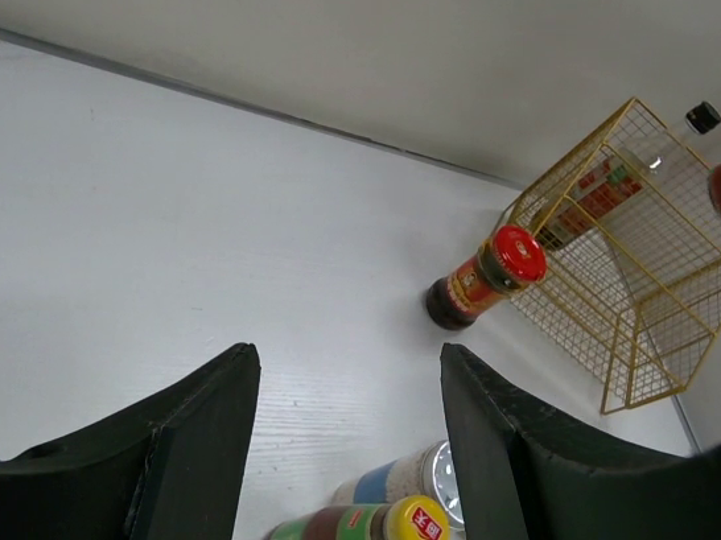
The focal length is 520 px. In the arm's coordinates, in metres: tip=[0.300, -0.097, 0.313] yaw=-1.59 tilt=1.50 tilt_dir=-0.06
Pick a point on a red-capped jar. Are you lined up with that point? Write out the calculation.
Red-capped jar: at (507, 262)
Going straight down, the gripper lands at: (161, 528)
Error right in the image ≈ 0.251 m
Error up in the image ≈ 0.242 m
Image right, in the arm's axes = (cos(yaw), sin(yaw)) = (cos(-1.59), sin(-1.59)) = (-0.019, -1.000)
Image up, in the arm's axes = (-sin(yaw), cos(yaw)) = (1.000, -0.019)
Move = error right × image right + error up × image up = 0.251 × (-0.019, -1.000) + 0.242 × (1.000, -0.019) = (0.237, -0.256) m
Target = tip + move = (0.300, -0.097) + (0.237, -0.256) = (0.537, -0.353) m
Length of the move = √(0.237² + (-0.256)²) = 0.349 m
Lined up (within 0.02 m)? 0.349 ≥ 0.02, so no
